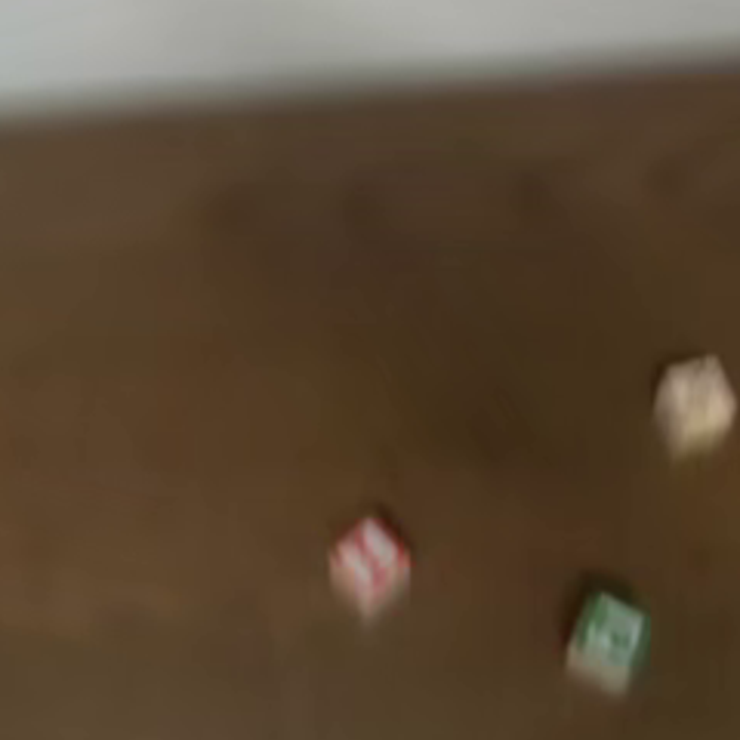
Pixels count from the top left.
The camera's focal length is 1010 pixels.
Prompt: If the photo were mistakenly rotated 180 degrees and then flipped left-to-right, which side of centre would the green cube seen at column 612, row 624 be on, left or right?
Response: right

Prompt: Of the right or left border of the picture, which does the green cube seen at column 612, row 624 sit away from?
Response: left

